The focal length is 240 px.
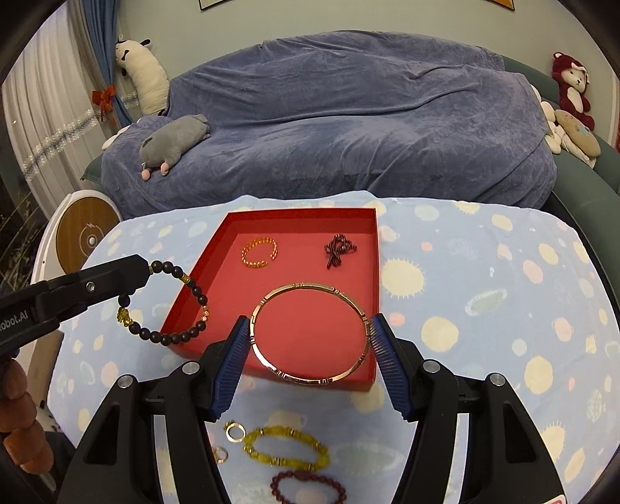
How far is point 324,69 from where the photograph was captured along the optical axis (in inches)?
35.70

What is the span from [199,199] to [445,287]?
3.156ft

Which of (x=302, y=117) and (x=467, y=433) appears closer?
(x=467, y=433)

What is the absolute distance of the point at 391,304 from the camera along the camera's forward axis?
0.908 feet

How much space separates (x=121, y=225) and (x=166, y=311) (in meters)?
0.47

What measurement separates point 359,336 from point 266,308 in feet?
0.40

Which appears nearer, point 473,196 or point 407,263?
point 407,263

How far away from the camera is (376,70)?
859mm

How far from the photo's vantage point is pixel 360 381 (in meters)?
0.18

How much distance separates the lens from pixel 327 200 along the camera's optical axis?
0.44 metres

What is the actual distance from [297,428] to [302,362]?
75mm

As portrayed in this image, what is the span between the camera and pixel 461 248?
318 millimetres

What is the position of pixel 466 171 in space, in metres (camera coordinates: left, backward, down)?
(-0.562, -0.696, -0.324)

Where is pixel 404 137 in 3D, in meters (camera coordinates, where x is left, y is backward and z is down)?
(-0.343, -0.756, -0.454)

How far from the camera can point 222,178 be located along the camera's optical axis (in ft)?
2.84

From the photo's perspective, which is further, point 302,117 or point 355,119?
point 302,117

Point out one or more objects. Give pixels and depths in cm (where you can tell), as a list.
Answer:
- spotted blue cloth (484,309): 24.3 cm
- dark red bead bracelet (307,488)
- black bead bracelet (171,302)
- orange bead bracelet (260,252)
- rose-gold bangle (310,335)
- yellow bead bracelet (289,450)

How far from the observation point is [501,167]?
65.1 centimetres
